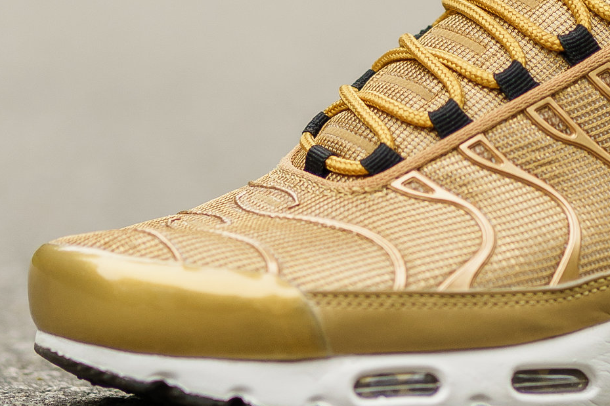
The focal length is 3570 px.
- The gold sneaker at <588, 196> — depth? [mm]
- 963mm
